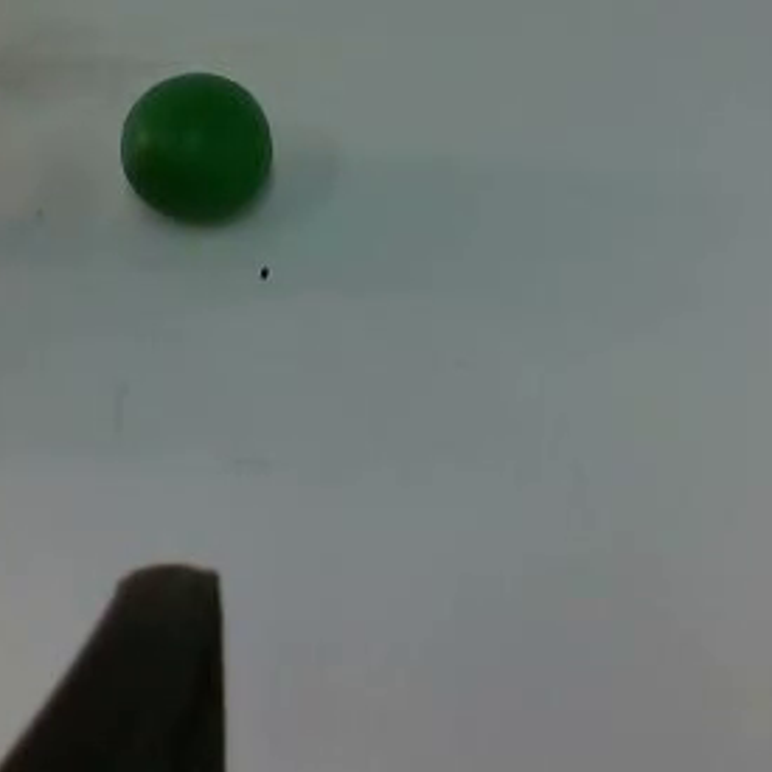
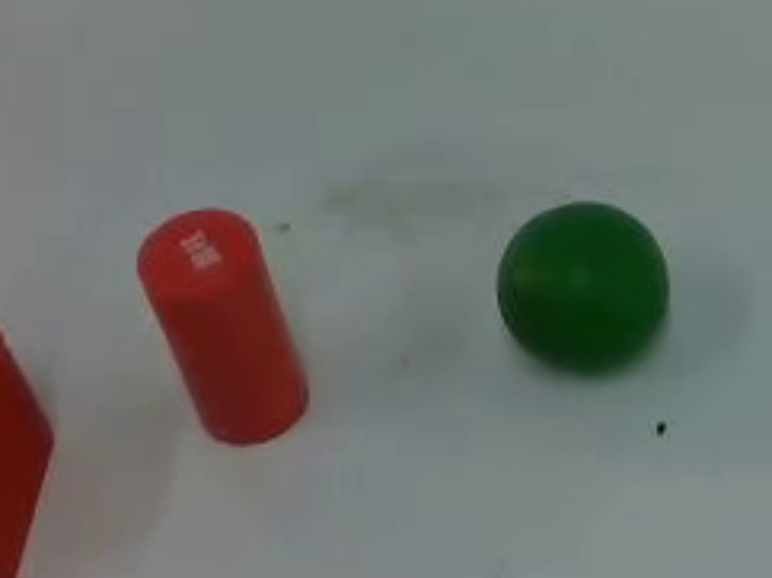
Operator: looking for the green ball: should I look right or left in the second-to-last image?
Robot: Left.
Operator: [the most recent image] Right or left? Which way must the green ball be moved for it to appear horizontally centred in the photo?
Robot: Left.
